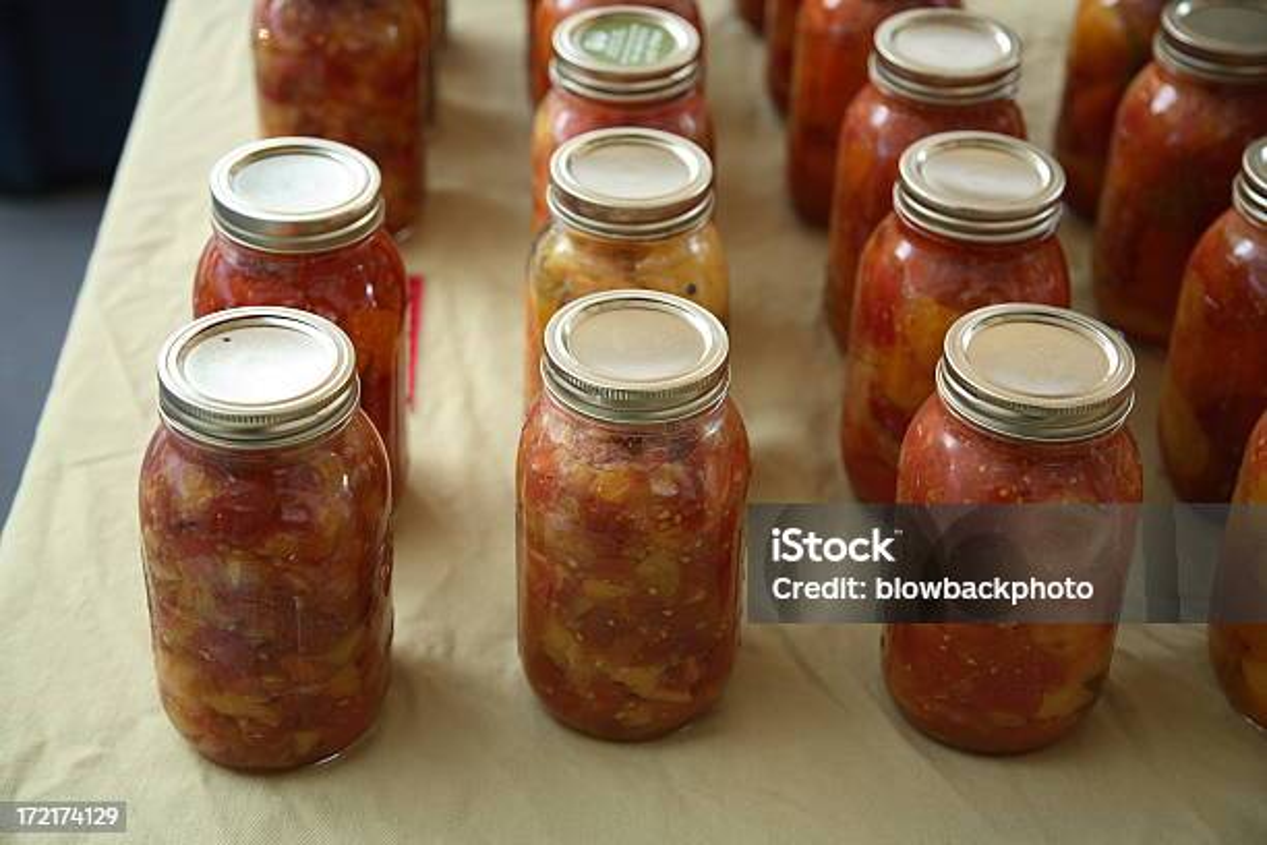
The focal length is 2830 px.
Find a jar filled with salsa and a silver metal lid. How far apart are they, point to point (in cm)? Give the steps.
Jar filled with salsa: pixel (266, 541), depth ~ 105.3 cm
Silver metal lid: pixel (257, 380), depth ~ 106.5 cm
Offset across the image ~ 6.1 cm
Depth offset = 106.5 - 105.3 = 1.2 cm
Total distance = sqrt(offset across the image**2 + depth offset**2) = sqrt(6.1**2 + 1.2**2) = 6.2 cm
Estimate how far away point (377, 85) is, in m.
1.406
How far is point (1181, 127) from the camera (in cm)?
131.7
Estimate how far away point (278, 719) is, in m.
1.096
